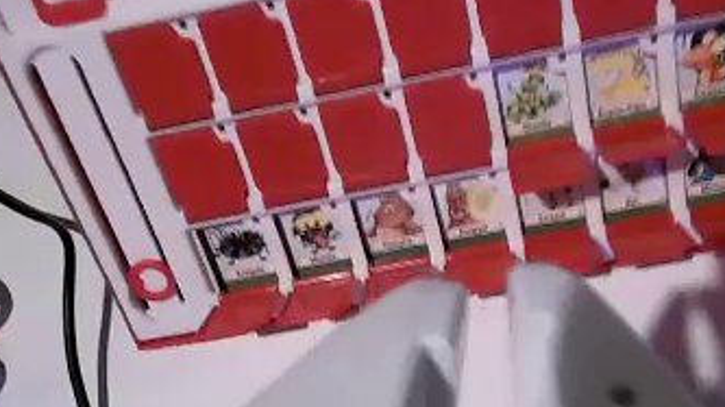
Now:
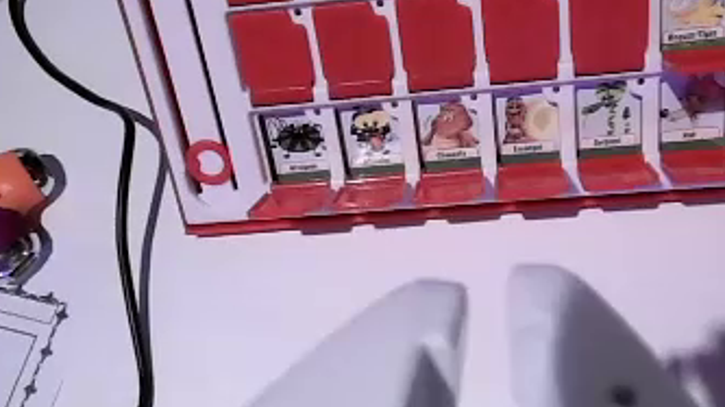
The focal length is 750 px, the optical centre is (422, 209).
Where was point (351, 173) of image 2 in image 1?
[299, 273]
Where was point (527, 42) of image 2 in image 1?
[458, 133]
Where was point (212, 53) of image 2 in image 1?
[139, 177]
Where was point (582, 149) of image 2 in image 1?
[527, 226]
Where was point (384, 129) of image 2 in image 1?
[326, 227]
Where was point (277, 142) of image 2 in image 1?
[220, 251]
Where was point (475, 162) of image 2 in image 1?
[422, 250]
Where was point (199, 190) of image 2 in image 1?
[145, 307]
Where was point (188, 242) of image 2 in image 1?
[142, 358]
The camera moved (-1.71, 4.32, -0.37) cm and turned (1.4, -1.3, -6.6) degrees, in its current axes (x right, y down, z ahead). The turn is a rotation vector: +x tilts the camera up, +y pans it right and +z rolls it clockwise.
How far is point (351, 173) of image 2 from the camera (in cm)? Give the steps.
In image 1: (299, 273)
Lens distortion: small
With the camera's turn undone = (299, 273) rotated by (-1.4, 1.3, 6.6) degrees = (309, 278)
Disparity in y = 278 - 173 = 105 px
Pixels from centre = 278 - 209 = 69 px
Depth = (focal length * move down - pixels from centre * move ahead) / disparity = (750 * 4.32 - 69 * (-0.37)) / 105 = (3240 - (-25.53)) / 105 = 3265.53 / 105 = 31.1 cm
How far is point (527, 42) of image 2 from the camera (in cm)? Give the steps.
In image 1: (458, 133)
Lens distortion: small
With the camera's turn undone = (458, 133) rotated by (-1.4, 1.3, 6.6) degrees = (482, 157)
Disparity in y = 157 - 42 = 115 px
Pixels from centre = 157 - 209 = -52 px
Depth = (focal length * move down - pixels from centre * move ahead) / disparity = (750 * 4.32 - (-52) * (-0.37)) / 115 = (3240 - 19.24) / 115 = 3220.76 / 115 = 28.0 cm
